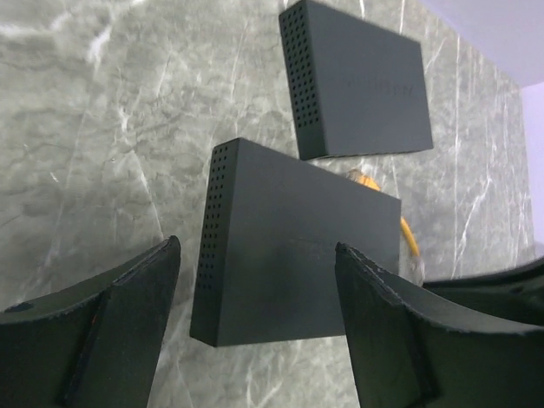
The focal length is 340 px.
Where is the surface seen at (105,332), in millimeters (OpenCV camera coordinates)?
(-41, 32, 83)

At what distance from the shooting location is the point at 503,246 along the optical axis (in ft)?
1.714

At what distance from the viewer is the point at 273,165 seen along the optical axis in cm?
18.0

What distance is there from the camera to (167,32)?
6.81 inches

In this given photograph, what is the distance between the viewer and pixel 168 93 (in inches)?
6.74

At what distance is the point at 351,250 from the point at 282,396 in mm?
127

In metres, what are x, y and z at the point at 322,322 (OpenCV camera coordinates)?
(0.029, 0.069, 0.197)

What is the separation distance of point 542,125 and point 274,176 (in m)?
0.746

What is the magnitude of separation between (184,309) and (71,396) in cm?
9.7

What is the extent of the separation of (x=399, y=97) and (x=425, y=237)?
14.9 cm

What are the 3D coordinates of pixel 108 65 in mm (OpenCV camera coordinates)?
(-74, -63, 153)

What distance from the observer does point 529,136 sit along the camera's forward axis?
0.686 metres

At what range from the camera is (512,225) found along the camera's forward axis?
0.564m

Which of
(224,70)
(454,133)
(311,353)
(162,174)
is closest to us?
(162,174)

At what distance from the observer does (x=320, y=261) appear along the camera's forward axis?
199 millimetres

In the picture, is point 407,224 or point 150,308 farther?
point 407,224

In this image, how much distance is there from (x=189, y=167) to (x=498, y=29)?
0.501m

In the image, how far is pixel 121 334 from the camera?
92 millimetres

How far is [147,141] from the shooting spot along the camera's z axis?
0.162 m

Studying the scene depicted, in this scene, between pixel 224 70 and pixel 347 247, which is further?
pixel 224 70

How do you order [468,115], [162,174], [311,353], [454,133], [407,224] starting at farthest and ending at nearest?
[468,115] → [454,133] → [407,224] → [311,353] → [162,174]

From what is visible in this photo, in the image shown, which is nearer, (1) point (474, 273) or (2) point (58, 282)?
(2) point (58, 282)

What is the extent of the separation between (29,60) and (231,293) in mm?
127
